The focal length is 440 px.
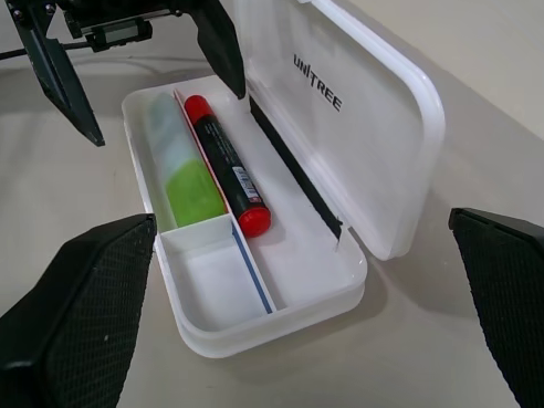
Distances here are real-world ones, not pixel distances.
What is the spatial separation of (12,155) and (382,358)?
0.817 ft

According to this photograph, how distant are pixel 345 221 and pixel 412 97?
8.1 centimetres

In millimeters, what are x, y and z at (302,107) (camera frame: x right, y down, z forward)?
(17, -53, 237)

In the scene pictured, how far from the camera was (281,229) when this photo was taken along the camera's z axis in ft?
0.74

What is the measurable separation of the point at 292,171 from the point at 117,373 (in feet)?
0.61

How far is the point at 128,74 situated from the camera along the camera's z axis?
348mm

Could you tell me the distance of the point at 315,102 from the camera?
0.715 feet

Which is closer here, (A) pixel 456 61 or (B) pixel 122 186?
(B) pixel 122 186

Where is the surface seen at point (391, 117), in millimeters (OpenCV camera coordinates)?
(43, -31, 155)

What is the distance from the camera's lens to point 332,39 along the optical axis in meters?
0.18

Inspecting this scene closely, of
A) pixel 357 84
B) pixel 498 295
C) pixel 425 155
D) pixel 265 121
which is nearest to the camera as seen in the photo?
pixel 498 295

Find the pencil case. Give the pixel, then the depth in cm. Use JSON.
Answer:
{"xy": [286, 204], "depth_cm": 23.7}

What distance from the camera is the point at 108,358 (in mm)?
72

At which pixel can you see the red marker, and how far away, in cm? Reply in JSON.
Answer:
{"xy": [226, 166], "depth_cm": 23.3}

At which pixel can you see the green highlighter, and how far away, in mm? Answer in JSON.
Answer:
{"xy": [175, 166], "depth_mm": 234}

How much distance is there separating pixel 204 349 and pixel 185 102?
17.1 cm

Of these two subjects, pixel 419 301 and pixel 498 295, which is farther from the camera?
pixel 419 301

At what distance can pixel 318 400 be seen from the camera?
0.542ft

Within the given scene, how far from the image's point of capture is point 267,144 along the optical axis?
0.27 meters

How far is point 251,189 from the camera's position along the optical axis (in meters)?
0.22
